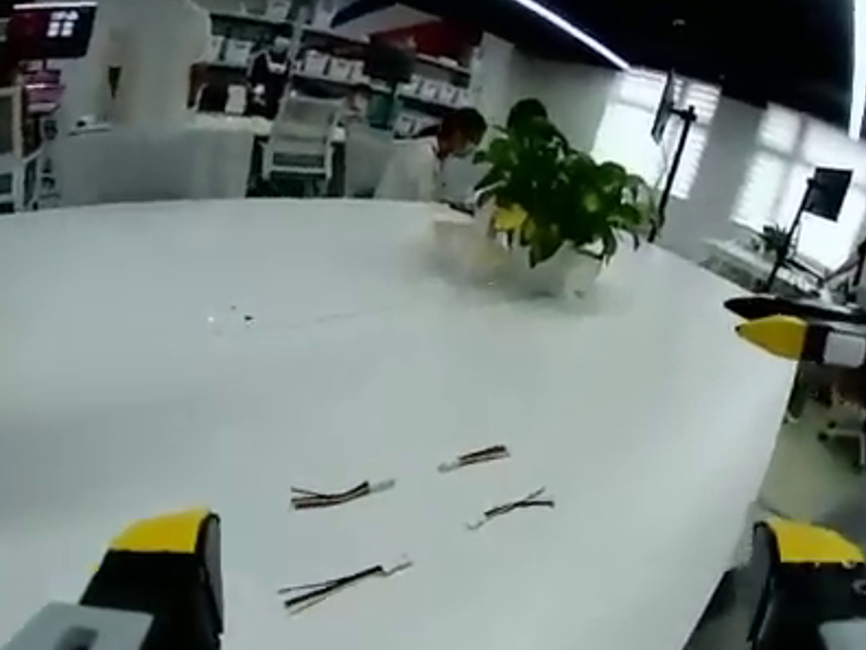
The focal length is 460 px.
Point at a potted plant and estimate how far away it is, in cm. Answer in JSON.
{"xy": [556, 204], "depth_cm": 82.5}
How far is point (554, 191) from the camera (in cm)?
82.2
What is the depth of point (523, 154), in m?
0.816
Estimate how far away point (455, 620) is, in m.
0.265
